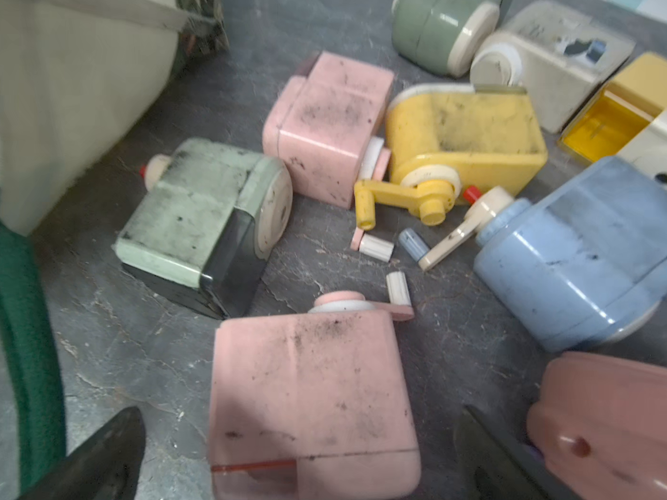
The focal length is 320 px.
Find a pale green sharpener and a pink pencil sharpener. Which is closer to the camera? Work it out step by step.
Pale green sharpener: pixel (202, 232), depth ≈ 14.9 cm
Pink pencil sharpener: pixel (313, 436), depth ≈ 11.3 cm
Comparison: 11.3 < 14.9
Closer: pink pencil sharpener
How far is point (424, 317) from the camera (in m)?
0.19
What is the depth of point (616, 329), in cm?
13.8
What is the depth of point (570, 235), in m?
0.15
